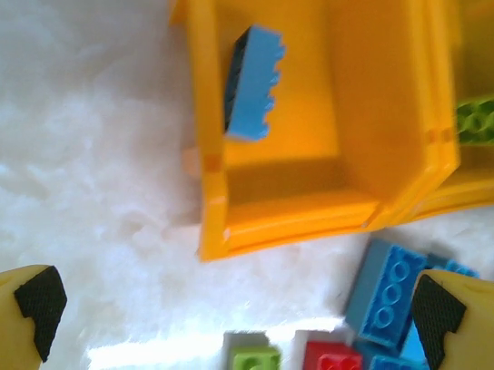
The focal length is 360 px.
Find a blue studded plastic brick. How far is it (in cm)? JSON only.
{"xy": [253, 84], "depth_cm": 20.0}
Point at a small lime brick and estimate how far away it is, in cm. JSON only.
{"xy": [493, 116], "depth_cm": 23.1}
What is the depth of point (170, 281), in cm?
22.1
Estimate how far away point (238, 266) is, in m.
0.233
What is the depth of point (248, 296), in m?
0.234
